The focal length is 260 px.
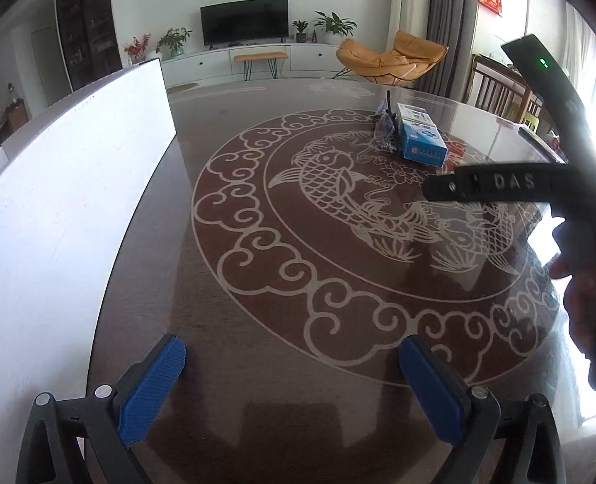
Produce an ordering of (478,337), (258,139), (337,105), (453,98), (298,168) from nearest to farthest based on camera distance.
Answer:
1. (478,337)
2. (298,168)
3. (258,139)
4. (337,105)
5. (453,98)

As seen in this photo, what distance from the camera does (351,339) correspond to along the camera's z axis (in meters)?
0.115

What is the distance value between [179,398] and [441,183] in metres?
0.194

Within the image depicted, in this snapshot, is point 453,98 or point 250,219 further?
point 453,98

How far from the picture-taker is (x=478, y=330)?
0.380 feet

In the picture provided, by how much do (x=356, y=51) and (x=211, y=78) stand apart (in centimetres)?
148.9

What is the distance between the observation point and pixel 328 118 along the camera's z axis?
11.34 inches

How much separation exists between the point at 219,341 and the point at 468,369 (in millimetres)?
132

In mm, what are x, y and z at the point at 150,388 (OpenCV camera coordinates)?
(-53, 52, 69)

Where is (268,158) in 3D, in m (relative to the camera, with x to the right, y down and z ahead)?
(-0.026, -0.076, 0.219)

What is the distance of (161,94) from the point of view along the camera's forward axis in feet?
0.692

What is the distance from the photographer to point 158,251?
0.486 feet

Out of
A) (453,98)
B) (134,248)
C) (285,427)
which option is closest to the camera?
(285,427)

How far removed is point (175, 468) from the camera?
6.9 cm

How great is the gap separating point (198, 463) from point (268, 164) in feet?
0.699

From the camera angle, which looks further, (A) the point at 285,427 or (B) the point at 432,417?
(A) the point at 285,427

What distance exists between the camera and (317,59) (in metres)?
2.152

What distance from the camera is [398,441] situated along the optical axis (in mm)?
81

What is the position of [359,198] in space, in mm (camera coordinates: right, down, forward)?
(46, -33, 184)

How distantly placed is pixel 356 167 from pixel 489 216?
13.2 centimetres

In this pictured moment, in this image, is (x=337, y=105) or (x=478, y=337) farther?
(x=337, y=105)

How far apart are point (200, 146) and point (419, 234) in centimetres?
22.0

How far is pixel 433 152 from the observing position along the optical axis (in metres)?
0.206
